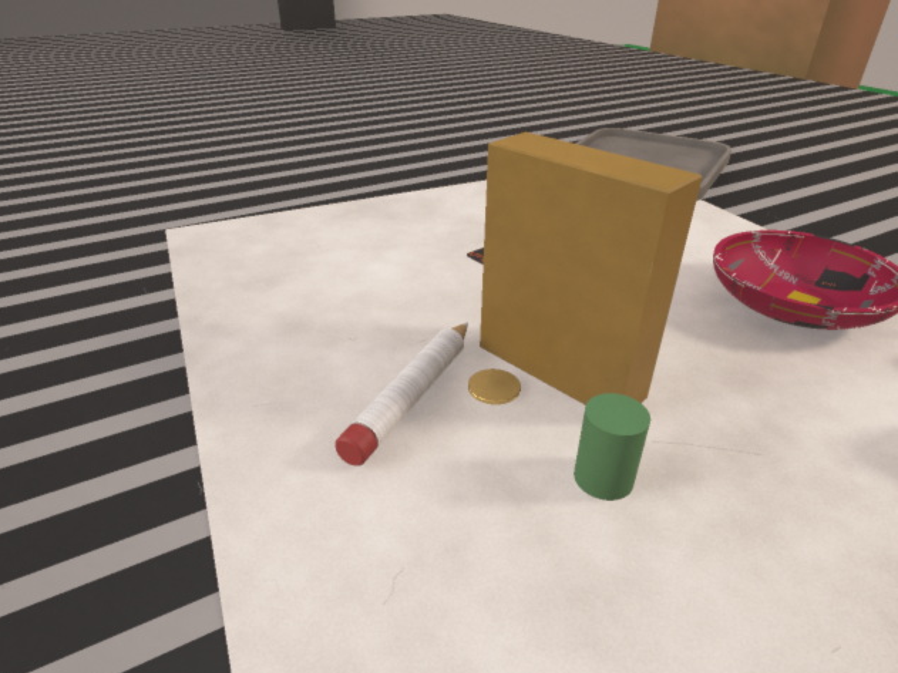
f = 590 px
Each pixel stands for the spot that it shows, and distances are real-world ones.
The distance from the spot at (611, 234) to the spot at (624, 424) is 0.064 m.
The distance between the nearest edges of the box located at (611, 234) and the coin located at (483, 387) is 0.006 m.
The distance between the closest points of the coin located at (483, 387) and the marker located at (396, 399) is 0.011 m.
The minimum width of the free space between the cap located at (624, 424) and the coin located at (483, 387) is 0.041 m.
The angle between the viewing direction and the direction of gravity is 56 deg.
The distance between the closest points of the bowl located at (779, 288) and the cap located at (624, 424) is 0.119 m.
